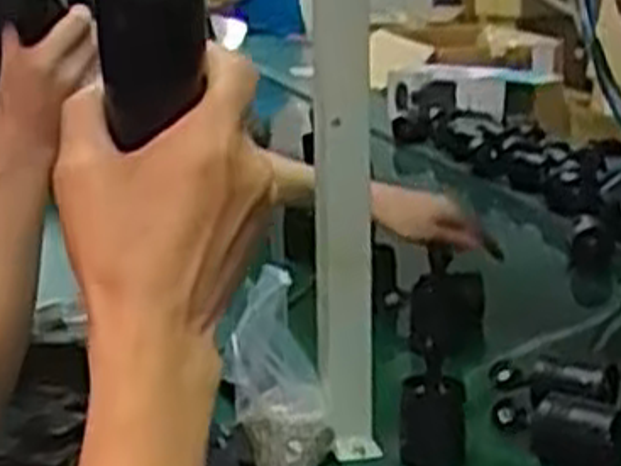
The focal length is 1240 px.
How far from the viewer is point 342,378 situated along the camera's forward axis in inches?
41.96

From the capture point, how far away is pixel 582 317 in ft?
7.594

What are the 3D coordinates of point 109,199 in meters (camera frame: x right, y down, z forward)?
(-0.076, -0.013, 0.470)

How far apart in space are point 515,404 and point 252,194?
68.7cm

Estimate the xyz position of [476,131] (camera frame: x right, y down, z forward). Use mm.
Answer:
(361, -221, 2695)

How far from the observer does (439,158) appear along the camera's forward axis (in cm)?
269.9

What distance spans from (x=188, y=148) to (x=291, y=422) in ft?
1.975

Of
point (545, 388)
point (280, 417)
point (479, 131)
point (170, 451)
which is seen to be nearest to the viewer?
point (170, 451)

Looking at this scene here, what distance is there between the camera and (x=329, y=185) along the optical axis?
1.044 meters

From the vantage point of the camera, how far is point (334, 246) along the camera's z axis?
1059 mm

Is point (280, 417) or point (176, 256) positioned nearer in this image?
point (176, 256)

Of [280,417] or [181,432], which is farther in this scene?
[280,417]

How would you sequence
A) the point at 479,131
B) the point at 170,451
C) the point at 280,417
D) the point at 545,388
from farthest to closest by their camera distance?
the point at 479,131
the point at 545,388
the point at 280,417
the point at 170,451

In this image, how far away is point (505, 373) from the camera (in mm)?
1221

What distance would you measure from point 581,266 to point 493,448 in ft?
2.380

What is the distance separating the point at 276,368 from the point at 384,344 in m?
0.397

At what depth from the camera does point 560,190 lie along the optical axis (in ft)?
7.077

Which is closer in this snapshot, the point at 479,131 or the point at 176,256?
the point at 176,256

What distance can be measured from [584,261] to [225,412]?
2.812 feet

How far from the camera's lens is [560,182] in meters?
2.206

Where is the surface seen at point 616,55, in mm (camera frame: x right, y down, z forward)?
(608, -353, 2451)

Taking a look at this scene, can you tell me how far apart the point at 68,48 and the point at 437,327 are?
49.4 centimetres

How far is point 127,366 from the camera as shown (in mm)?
466
